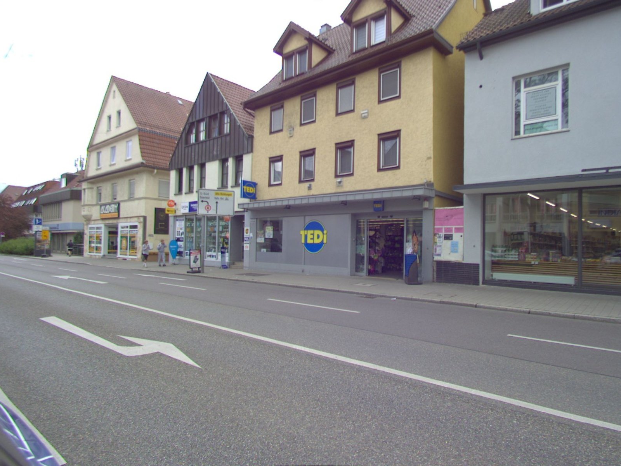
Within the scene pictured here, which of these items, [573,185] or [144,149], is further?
[144,149]

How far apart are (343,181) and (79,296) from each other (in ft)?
34.6

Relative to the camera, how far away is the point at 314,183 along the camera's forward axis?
17870 mm

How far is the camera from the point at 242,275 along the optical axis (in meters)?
18.7

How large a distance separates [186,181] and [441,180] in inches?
682

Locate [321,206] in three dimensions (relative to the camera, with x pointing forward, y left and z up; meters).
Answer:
(17.42, -0.48, 1.18)

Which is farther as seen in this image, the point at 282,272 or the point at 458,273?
the point at 282,272

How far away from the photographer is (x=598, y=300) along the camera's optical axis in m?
9.63

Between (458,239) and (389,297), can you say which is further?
(458,239)

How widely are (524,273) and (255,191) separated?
43.6 ft

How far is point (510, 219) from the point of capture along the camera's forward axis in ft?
48.8

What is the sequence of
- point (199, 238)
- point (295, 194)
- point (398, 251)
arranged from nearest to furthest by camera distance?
point (295, 194)
point (398, 251)
point (199, 238)

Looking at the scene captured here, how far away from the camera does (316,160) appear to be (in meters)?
17.9

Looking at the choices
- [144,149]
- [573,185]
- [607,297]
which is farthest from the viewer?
[144,149]

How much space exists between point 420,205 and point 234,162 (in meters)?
12.2

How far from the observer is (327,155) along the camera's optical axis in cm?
1742

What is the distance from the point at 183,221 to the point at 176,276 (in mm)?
7280

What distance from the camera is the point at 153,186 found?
30.0 metres

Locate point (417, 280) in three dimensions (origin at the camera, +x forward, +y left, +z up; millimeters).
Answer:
(13402, -3722, -1619)

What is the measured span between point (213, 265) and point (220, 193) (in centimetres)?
559

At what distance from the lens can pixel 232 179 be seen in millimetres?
22262

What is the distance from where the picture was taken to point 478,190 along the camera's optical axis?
12.2m

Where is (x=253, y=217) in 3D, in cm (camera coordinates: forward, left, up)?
(2068, 302, 79)
